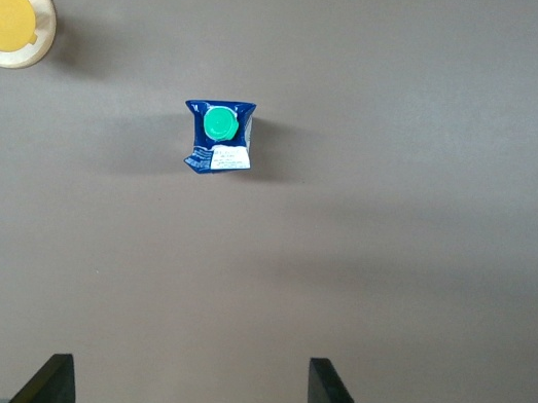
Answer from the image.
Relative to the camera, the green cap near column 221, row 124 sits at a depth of 0.38 meters.
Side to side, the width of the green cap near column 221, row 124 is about 0.03 meters.
